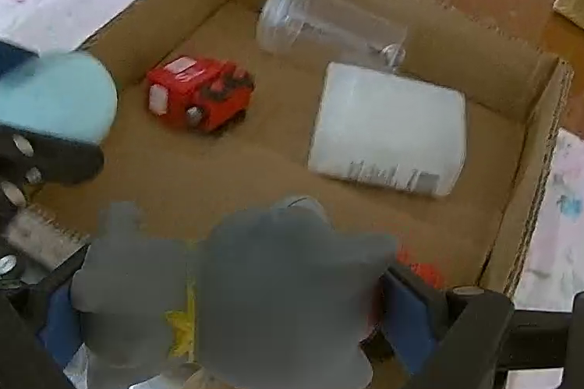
> Taking the top-left corner as the origin, which would have the minimum y pixel coordinate, the red toy car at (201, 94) or the grey plush toy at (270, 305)? Return JSON.
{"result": "the red toy car"}
> If the robot must leave behind whichever item appears nearer the bottom of the photo, which of the red toy car or the grey plush toy does it take? Return JSON.
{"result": "the red toy car"}
